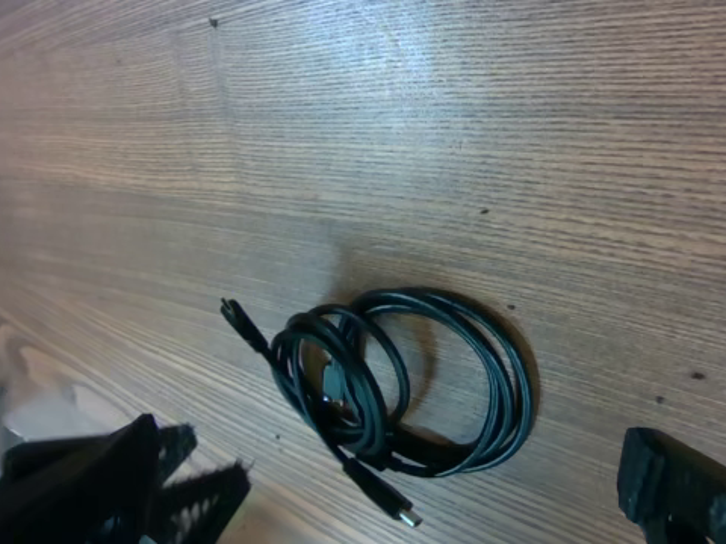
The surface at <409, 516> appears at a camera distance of 29.0 cm.
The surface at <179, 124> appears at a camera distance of 31.8 cm.
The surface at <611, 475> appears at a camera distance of 21.1 cm.
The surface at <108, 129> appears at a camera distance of 36.8 cm.
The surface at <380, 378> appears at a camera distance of 27.8 cm.
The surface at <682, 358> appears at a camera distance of 17.9 cm.
